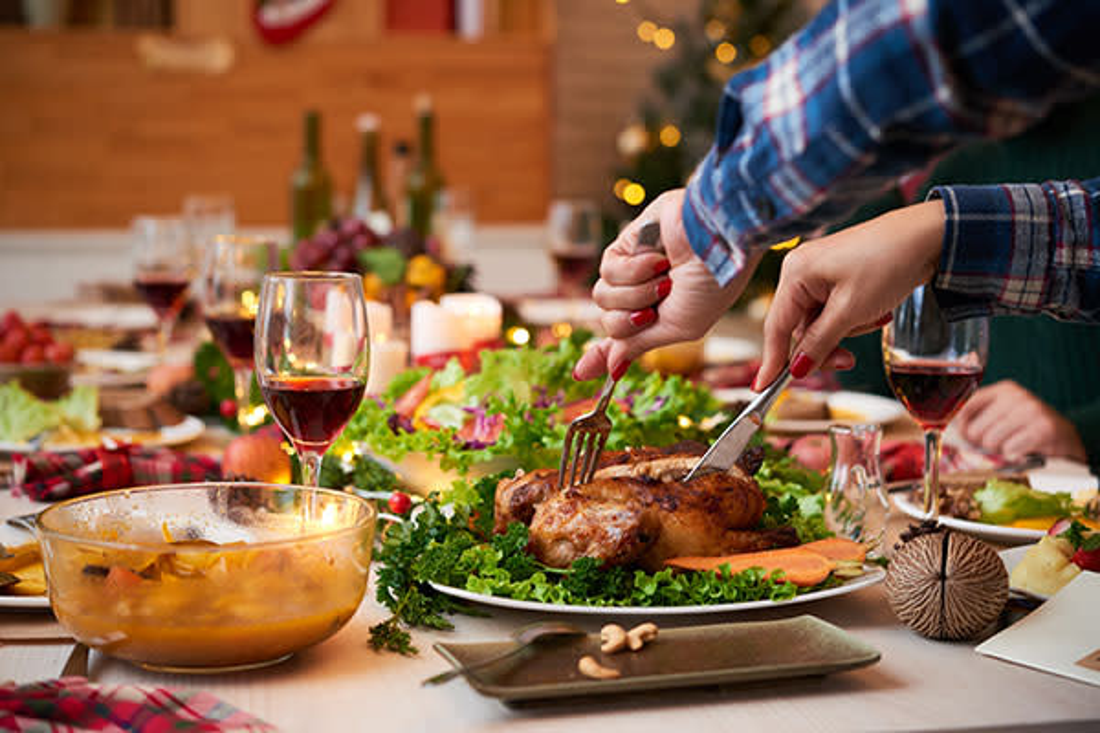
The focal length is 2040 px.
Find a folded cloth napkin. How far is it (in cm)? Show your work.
Pixel: (109, 471)
Edges: (11, 488), (219, 464)
Apparent size = √((219 − 11)² + (488 − 464)²) = 209 px
Real size ≈ 18.8 cm
Depth = focal length × real size / apparent size = 2040 × 18.8 / 209 = 183.5 cm
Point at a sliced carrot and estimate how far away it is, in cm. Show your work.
Pixel: (767, 559)
Edges: (666, 561), (833, 567)
Apparent size = √((833 − 666)² + (567 − 561)²) = 167 px
Real size ≈ 12.1 cm
Depth = focal length × real size / apparent size = 2040 × 12.1 / 167 = 147.8 cm
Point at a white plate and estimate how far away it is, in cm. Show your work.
Pixel: (704, 609)
Edges: (433, 587), (884, 576)
Apparent size = √((884 − 433)² + (587 − 576)²) = 451 px
Real size ≈ 33.2 cm
Depth = focal length × real size / apparent size = 2040 × 33.2 / 451 = 150.2 cm
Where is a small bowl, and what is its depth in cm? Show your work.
Pixel: (206, 570)
Edges: (48, 578), (367, 567)
Apparent size = √((367 − 48)² + (578 − 567)²) = 319 px
Real size ≈ 21.0 cm
Depth = focal length × real size / apparent size = 2040 × 21.0 / 319 = 134.3 cm
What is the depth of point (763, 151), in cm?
132.5
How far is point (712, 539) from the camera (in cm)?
149.7
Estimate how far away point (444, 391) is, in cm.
192.3
